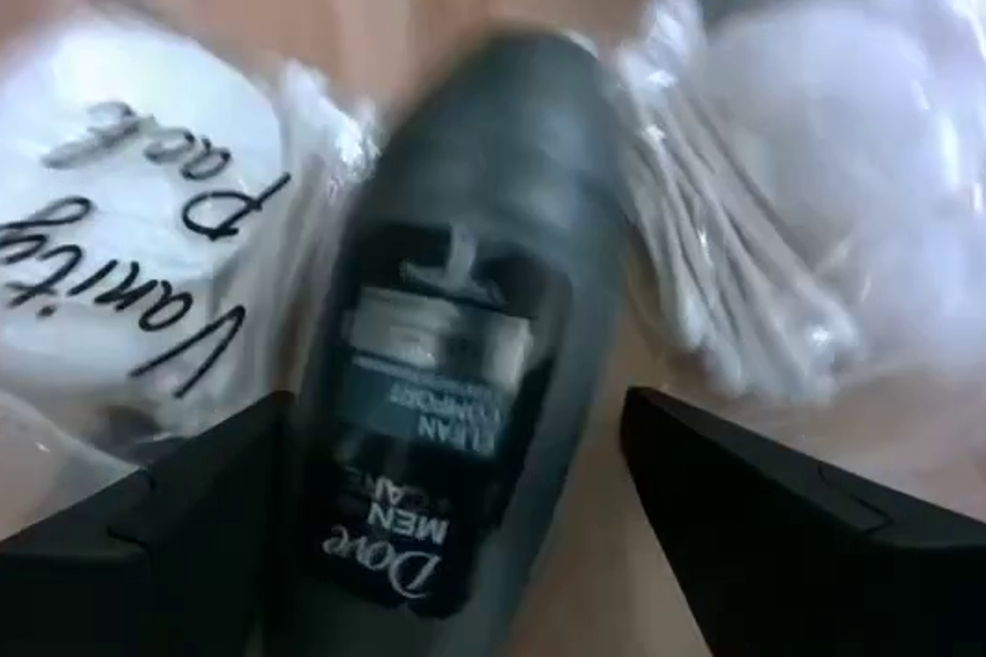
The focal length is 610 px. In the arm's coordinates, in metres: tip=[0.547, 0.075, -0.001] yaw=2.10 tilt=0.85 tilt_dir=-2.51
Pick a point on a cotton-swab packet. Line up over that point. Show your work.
Cotton-swab packet: pixel (809, 213)
Where the gripper would land: (474, 423)
Error right in the image ≈ 0.066 m
Error up in the image ≈ 0.038 m
Image right, in the arm's axes = (cos(yaw), sin(yaw)) = (cos(2.10), sin(2.10)) = (-0.505, 0.863)
Image up, in the arm's axes = (-sin(yaw), cos(yaw)) = (-0.863, -0.505)
Move = error right × image right + error up × image up = 0.066 × (-0.505, 0.863) + 0.038 × (-0.863, -0.505) = (-0.066, 0.038) m
Target = tip + move = (0.547, 0.075) + (-0.066, 0.038) = (0.481, 0.113) m
Length of the move = √((-0.066)² + 0.038²) = 0.076 m
Lined up before moving (within 0.02 m)? 0.076 ≥ 0.02, so no
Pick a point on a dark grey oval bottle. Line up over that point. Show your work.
Dark grey oval bottle: pixel (448, 269)
Where the gripper would land: (474, 423)
Error right in the image ≈ -0.001 m
Error up in the image ≈ 0.010 m
Image right, in the arm's axes = (cos(yaw), sin(yaw)) = (cos(2.10), sin(2.10)) = (-0.505, 0.863)
Image up, in the arm's axes = (-sin(yaw), cos(yaw)) = (-0.863, -0.505)
Move = error right × image right + error up × image up = -0.001 × (-0.505, 0.863) + 0.010 × (-0.863, -0.505) = (-0.008, -0.006) m
Target = tip + move = (0.547, 0.075) + (-0.008, -0.006) = (0.539, 0.069) m
Length of the move = √((-0.008)² + (-0.006)²) = 0.010 m
Lined up before moving (within 0.02 m)? 0.010 < 0.02, so yes
